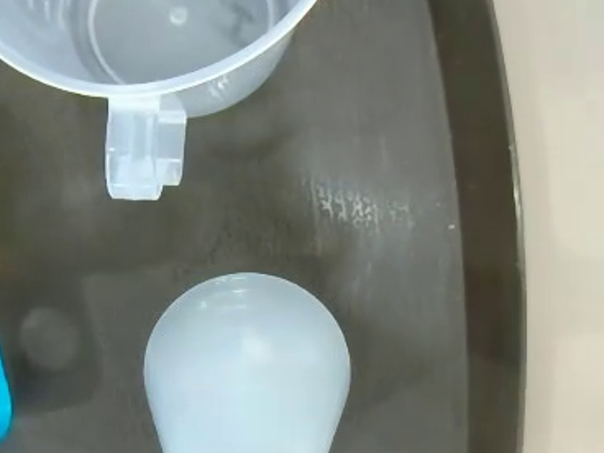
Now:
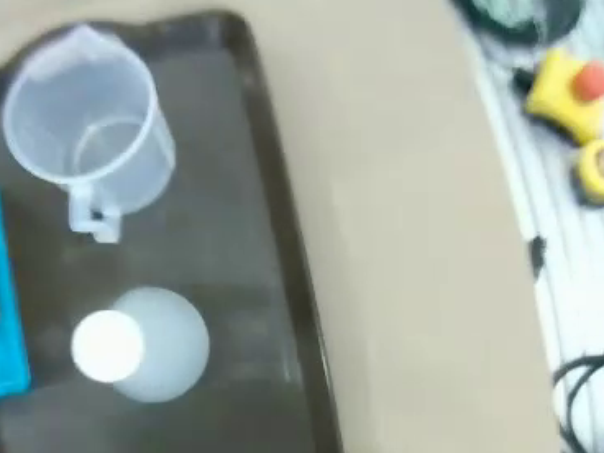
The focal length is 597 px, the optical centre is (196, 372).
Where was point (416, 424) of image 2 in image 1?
out of view
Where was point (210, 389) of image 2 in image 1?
hidden
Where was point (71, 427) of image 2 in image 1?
out of view
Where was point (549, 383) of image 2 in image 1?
out of view
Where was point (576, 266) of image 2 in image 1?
out of view
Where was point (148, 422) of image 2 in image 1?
out of view
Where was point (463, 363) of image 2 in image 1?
out of view
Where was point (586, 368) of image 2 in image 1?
out of view
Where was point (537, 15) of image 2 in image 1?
out of view
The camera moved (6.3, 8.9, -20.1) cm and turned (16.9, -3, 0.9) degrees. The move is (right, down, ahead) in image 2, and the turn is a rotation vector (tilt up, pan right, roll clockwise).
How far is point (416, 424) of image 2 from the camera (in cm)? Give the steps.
Same point in image 1: out of view, so can't triangulate
Depth by eye ≈ 43.7 cm
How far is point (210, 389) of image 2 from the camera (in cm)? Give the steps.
Same point in image 1: hidden, so can't triangulate
Depth by eye ≈ 44.9 cm
